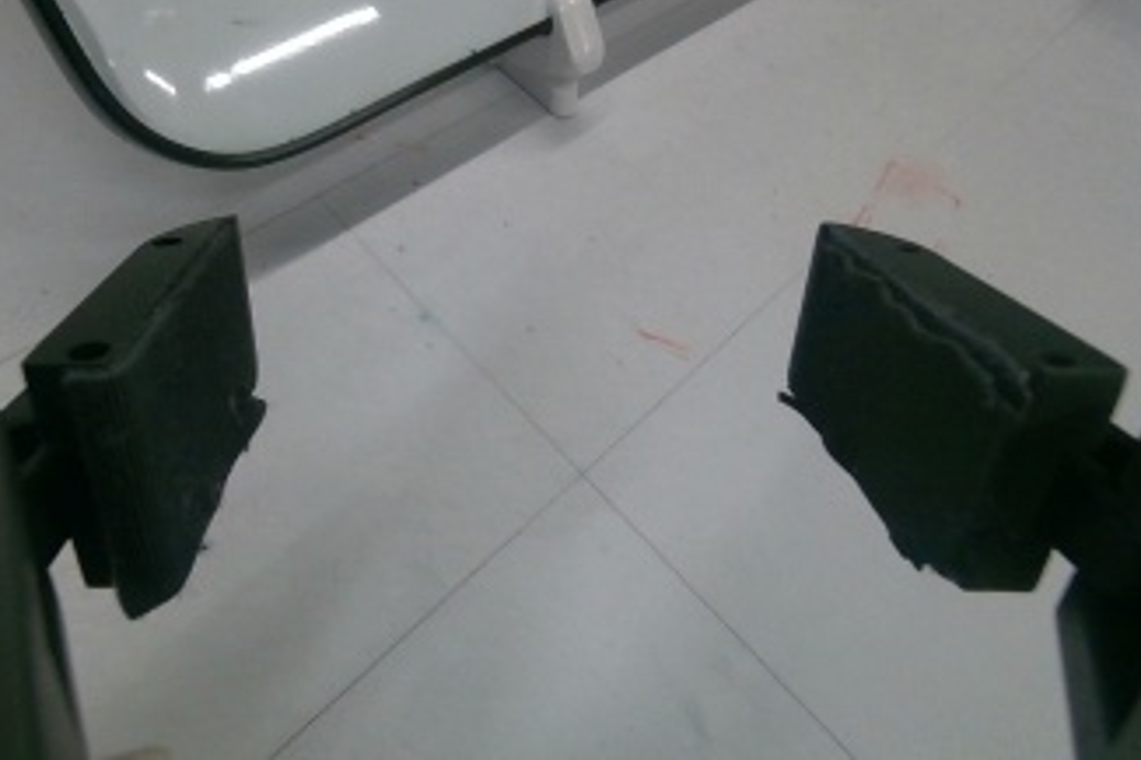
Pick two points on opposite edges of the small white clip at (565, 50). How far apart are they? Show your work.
Real size: about 2.8 cm
Edge pixels: (533, 93), (594, 12)
Apparent size = sqrt((594 - 533)^2 + (93 - 12)^2) = 101 px
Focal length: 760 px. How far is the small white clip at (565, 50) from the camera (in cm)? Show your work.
Depth = focal length * real size / apparent size = 760 * 2.8 / 101 = 21.1 cm
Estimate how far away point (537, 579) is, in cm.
14.7
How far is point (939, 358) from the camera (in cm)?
7.9
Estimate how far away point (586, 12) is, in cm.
19.4
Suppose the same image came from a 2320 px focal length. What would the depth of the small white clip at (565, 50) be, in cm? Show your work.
Depth = focal length * real size / apparent size = 2320 * 2.8 / 101 = 64.3 cm
